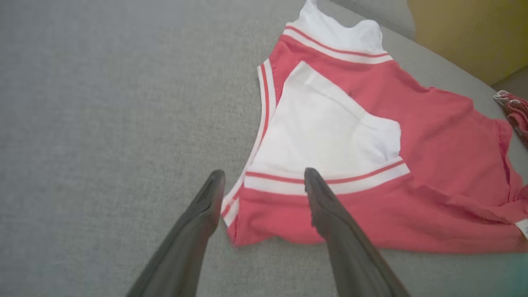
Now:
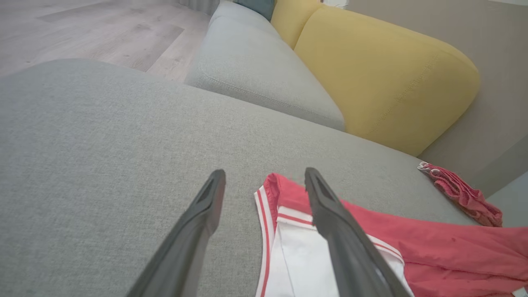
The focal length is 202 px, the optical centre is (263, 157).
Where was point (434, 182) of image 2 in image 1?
[508, 114]
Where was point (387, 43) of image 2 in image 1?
out of view
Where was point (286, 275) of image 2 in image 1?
[360, 171]
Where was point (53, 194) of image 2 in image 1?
[138, 70]
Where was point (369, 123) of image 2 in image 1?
[447, 38]
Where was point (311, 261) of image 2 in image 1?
[384, 163]
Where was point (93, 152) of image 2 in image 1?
[164, 30]
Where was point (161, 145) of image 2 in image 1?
[230, 30]
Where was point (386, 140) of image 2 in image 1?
[462, 61]
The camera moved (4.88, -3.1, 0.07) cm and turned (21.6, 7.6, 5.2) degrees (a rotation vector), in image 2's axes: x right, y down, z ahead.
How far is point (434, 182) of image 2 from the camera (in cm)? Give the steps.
Match in image 1: (508, 114)
Lens distortion: too large to triangulate
Estimated depth ~ 48.5 cm
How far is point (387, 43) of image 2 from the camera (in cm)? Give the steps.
Match in image 1: out of view, so can't triangulate
Estimated depth ~ 70.0 cm
